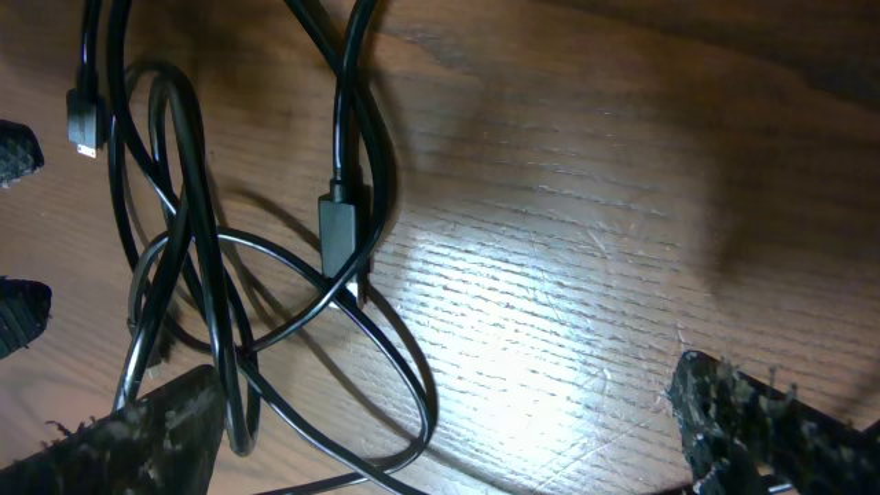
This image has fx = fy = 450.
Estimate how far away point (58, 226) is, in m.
0.202
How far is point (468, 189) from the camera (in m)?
0.125
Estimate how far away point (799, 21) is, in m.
0.089
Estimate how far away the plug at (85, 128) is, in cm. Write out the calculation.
Physical size ~ 2.4 cm
Edge pixels: (85, 92), (85, 154)
Apparent size = 154 - 92 = 62 px
Distance from the camera = focal length * physical size / apparent size = 450 * 2.4 / 62 = 17.4 cm
